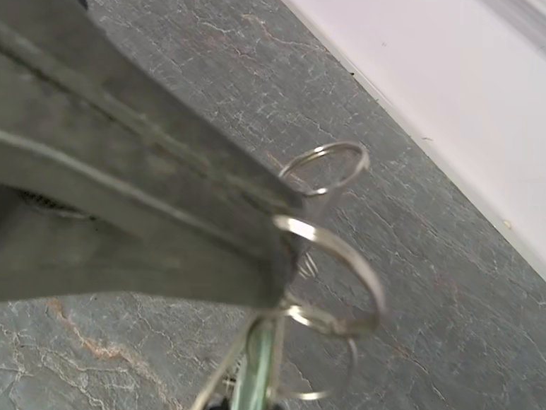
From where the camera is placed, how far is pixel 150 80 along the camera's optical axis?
0.067 meters

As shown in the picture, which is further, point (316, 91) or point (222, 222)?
point (316, 91)

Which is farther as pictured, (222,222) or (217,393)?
(217,393)

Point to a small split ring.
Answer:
[372,292]

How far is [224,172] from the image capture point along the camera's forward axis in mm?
65

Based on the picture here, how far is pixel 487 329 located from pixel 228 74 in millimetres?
394

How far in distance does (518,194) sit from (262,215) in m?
0.592

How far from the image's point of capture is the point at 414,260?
52.6cm

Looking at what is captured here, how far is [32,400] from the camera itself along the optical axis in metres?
0.360

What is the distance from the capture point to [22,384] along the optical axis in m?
0.363

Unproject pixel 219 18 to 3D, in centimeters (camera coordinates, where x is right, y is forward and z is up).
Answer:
(-7.7, 65.2, 24.9)

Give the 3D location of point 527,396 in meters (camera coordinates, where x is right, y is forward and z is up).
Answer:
(0.236, 0.480, -0.164)

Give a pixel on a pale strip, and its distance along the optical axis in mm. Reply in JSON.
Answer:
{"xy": [253, 386], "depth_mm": 88}

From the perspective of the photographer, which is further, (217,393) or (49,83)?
(217,393)

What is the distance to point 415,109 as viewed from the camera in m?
0.639

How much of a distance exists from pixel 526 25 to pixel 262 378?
0.541 metres

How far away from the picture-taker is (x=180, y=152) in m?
0.064

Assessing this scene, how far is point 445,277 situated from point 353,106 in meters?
0.232

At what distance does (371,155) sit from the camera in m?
0.590
